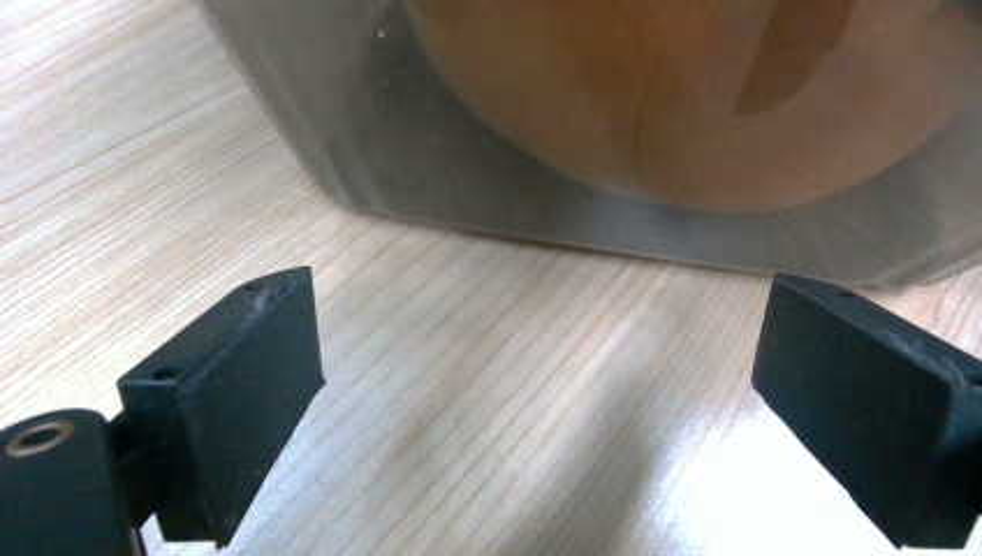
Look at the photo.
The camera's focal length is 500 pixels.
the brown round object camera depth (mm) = 91
